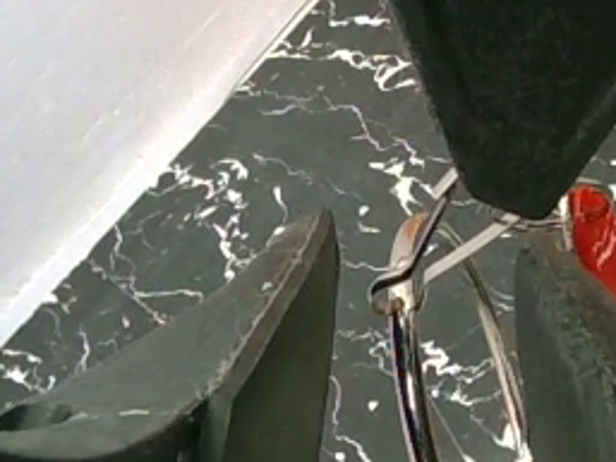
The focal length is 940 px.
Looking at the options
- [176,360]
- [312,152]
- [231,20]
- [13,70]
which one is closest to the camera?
[176,360]

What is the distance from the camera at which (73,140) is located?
664mm

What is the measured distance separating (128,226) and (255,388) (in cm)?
57.3

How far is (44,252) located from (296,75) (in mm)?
208

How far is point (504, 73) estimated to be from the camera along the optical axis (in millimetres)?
108

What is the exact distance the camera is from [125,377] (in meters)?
0.090

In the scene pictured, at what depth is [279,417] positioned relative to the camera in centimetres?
9.7

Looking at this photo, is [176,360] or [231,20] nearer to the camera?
[176,360]

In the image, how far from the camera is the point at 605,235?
14.3 cm

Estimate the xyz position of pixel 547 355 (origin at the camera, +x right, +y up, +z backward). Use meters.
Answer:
(0.026, -0.013, -0.101)

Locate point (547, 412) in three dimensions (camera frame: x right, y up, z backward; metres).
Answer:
(0.025, -0.019, -0.097)

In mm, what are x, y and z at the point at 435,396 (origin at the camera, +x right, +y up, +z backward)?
(57, -73, -423)

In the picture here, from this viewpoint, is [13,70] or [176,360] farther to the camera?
[13,70]

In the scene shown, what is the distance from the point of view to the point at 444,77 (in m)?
0.110

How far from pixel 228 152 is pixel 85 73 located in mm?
115

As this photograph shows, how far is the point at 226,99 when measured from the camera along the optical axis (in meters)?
0.684

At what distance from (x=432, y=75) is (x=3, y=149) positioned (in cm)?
57.2

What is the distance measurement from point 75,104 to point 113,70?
0.035m

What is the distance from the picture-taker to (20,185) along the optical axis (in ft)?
2.144

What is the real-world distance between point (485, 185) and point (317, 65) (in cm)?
53.5

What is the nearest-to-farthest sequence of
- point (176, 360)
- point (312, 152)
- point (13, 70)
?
point (176, 360)
point (312, 152)
point (13, 70)

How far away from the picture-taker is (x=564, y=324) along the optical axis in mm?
100
